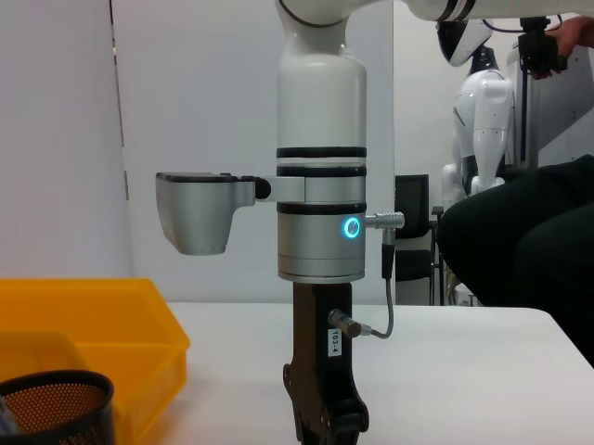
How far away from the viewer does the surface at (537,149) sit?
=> Depth: 2046 mm.
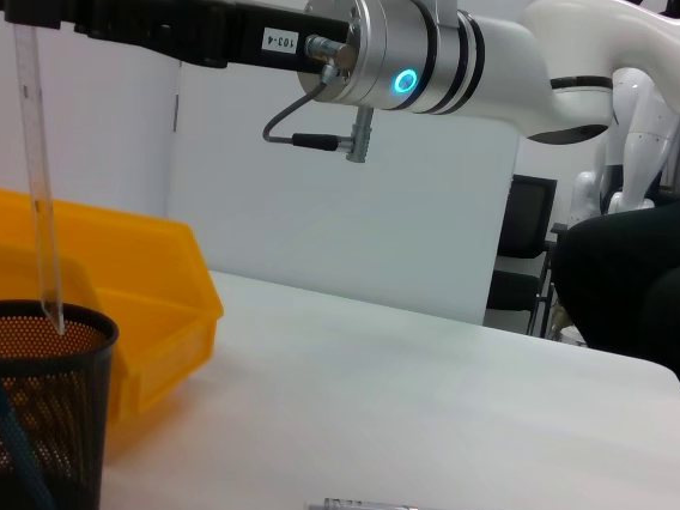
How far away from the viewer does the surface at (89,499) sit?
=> Depth: 348 mm.
